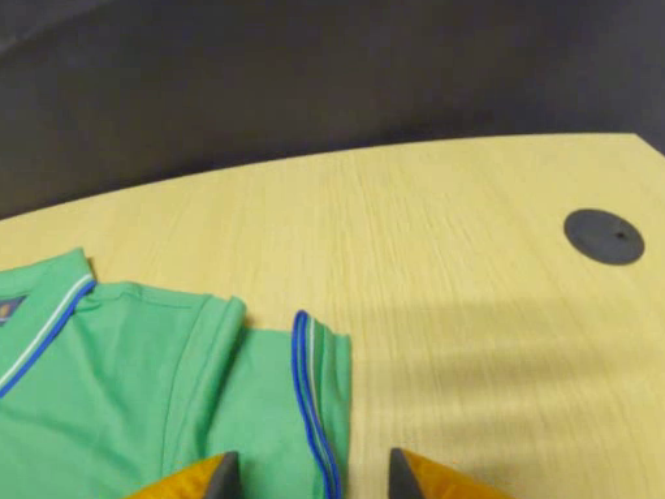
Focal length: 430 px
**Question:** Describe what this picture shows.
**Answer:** A green garment with blue and white trim lies partly folded on a pale wooden table, with two orange and dark gripper tips at the bottom edge and a dark surface behind the table.

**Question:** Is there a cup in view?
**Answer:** No, there is no cup in view.

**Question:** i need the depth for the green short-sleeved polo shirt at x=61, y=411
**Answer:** ~15.9 cm

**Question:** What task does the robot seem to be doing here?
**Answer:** It seems to be folding or handling a piece of clothing on a table.

